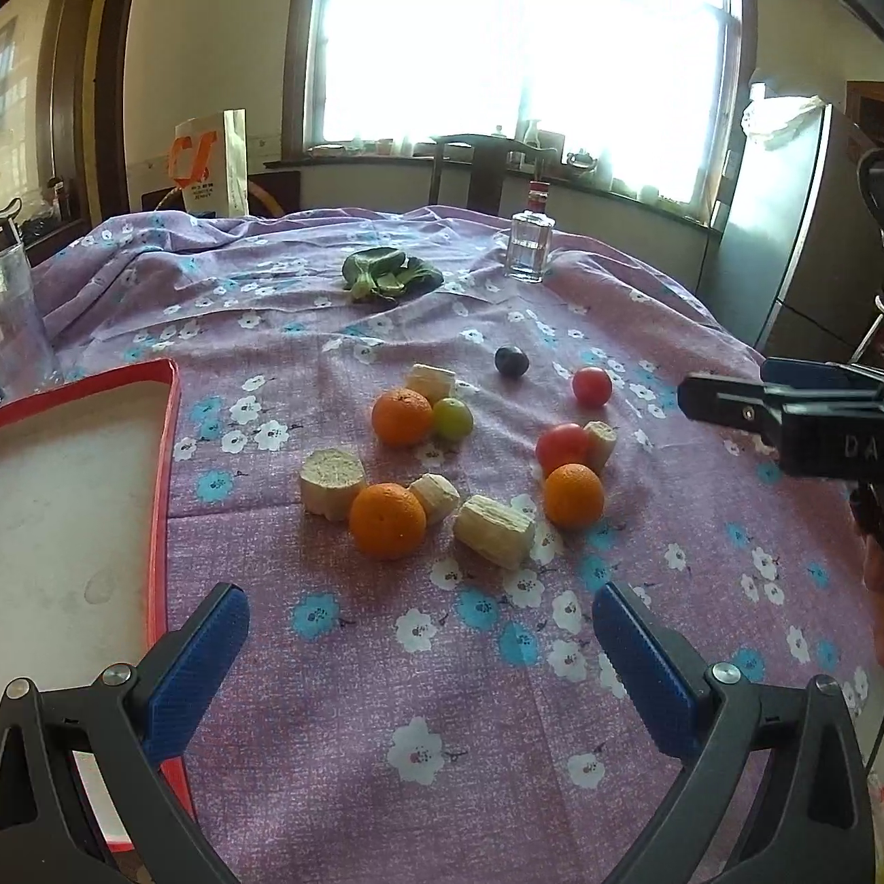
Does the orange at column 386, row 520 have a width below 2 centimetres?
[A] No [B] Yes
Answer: A
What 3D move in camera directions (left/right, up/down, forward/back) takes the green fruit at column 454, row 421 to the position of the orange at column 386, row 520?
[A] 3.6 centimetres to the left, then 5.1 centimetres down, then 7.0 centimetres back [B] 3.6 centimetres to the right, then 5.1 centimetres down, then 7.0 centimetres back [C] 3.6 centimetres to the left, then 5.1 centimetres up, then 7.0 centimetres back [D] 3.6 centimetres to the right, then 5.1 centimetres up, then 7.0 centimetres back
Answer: A
